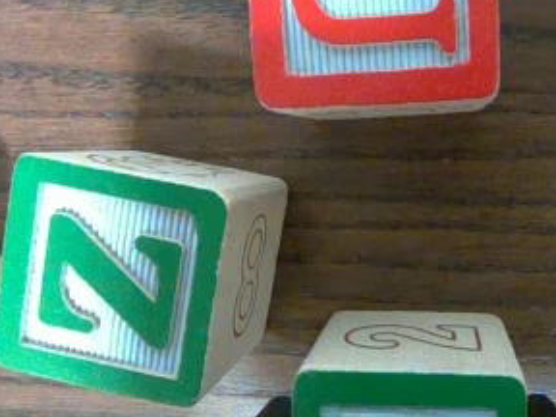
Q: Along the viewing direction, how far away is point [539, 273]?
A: about 0.101 metres
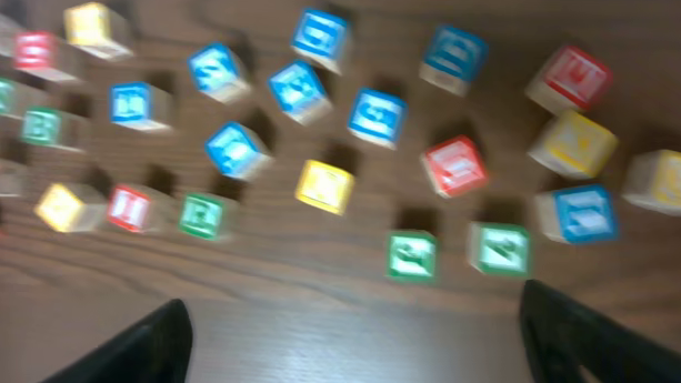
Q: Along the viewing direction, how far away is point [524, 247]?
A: about 0.228 metres
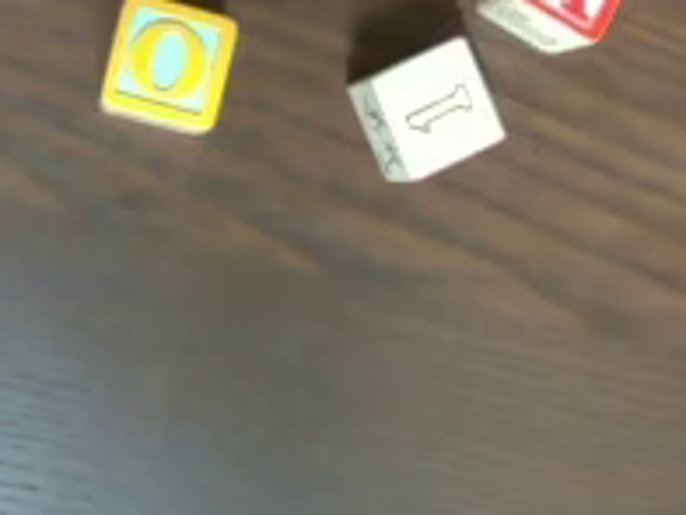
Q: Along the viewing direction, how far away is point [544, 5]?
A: about 0.313 metres
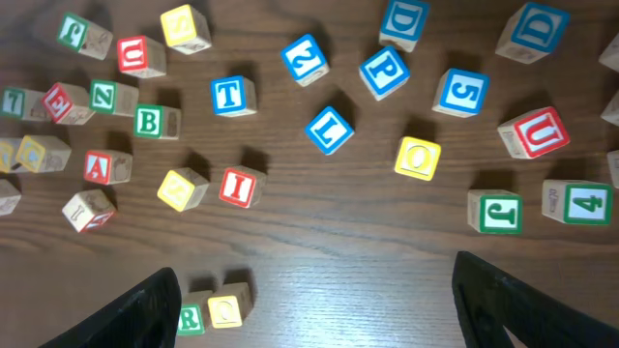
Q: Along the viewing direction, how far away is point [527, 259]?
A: about 0.267 metres
